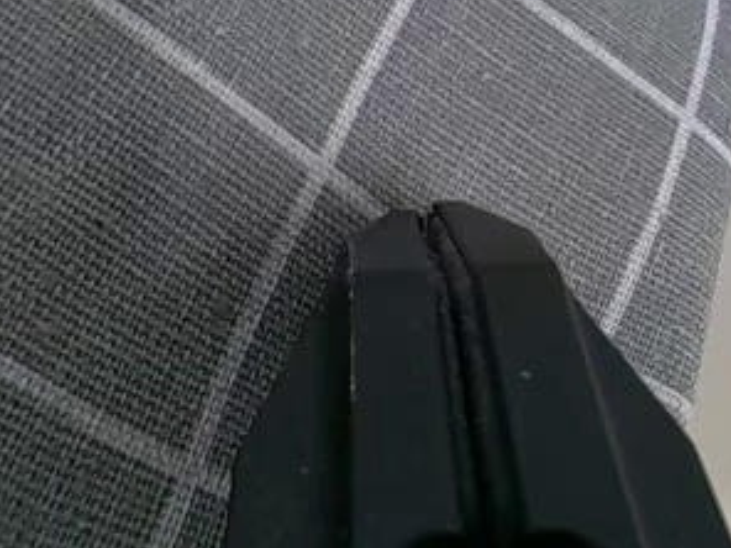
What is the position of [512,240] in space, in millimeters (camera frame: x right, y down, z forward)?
(13, -3, 85)

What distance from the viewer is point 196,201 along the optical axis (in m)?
0.093

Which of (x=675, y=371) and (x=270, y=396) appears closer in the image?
(x=270, y=396)

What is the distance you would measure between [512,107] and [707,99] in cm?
3.2

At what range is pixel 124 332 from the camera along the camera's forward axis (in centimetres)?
8.6

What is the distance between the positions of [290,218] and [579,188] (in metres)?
0.039

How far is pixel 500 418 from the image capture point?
0.205 feet

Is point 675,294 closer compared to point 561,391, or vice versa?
point 561,391

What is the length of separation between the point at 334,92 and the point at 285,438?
2.00 inches

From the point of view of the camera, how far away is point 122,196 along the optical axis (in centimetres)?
9.0

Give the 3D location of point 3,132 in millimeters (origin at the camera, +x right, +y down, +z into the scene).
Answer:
(-32, -13, 86)

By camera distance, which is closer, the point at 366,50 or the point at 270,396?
the point at 270,396

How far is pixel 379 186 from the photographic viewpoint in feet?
0.342

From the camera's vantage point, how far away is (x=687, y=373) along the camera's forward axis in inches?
4.63

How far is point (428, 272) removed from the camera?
0.081 metres

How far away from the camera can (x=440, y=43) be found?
0.115 meters

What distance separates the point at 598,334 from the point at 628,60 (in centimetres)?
6.4

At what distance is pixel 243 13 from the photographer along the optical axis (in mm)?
103

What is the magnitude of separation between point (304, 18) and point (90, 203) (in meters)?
0.034

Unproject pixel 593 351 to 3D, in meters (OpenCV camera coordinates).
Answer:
(0.016, 0.006, 0.071)

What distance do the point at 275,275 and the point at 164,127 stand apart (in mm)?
18
